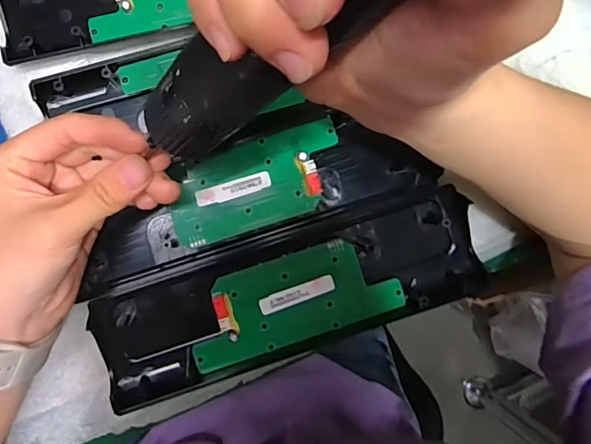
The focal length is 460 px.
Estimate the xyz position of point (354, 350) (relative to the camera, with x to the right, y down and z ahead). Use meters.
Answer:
(0.054, 0.129, 0.520)

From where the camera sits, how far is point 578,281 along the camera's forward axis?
0.29 metres

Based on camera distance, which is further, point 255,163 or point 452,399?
point 452,399

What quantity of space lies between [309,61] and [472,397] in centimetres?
124.1

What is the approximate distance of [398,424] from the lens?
1.483 ft

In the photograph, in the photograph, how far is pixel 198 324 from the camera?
29.8 cm

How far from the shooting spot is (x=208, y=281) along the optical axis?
0.30m

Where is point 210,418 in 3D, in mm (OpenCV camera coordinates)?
(-81, 175, 443)

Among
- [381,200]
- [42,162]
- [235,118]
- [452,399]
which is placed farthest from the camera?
[452,399]

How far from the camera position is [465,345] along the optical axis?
1.20m

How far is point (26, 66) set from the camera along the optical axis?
0.27 meters

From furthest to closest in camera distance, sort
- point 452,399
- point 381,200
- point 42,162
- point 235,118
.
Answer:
point 452,399 > point 381,200 > point 235,118 > point 42,162

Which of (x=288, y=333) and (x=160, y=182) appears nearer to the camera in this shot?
(x=160, y=182)

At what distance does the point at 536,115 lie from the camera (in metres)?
0.20

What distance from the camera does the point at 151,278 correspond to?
0.29 m

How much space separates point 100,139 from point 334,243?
164 millimetres

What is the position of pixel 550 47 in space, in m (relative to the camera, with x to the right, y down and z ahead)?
(0.168, -0.119, 0.328)

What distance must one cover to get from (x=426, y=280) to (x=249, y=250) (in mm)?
120

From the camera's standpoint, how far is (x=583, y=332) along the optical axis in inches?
11.07

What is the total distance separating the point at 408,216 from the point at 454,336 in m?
0.97

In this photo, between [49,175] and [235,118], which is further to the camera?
[235,118]

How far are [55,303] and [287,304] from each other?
14.0 cm

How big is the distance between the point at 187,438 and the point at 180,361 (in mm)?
171
